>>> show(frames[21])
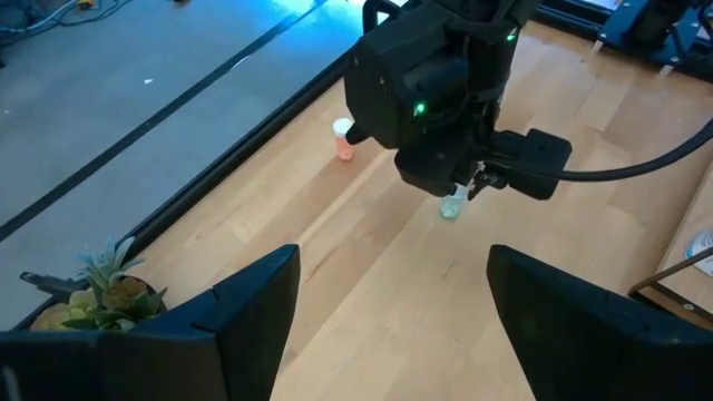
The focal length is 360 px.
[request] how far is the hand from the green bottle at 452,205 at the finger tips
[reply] About 36.7 cm
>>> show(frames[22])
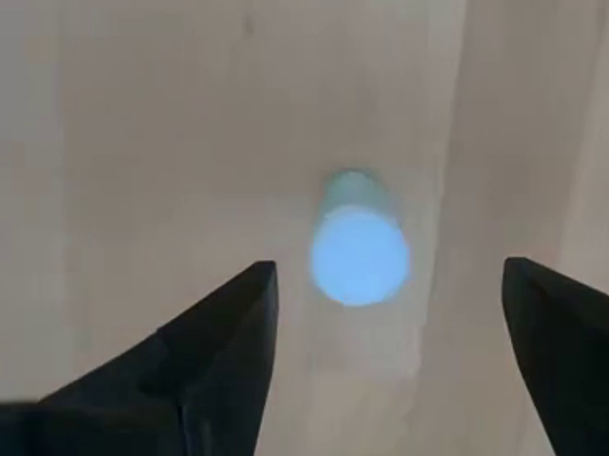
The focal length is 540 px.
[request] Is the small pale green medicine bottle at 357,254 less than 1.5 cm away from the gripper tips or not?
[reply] No
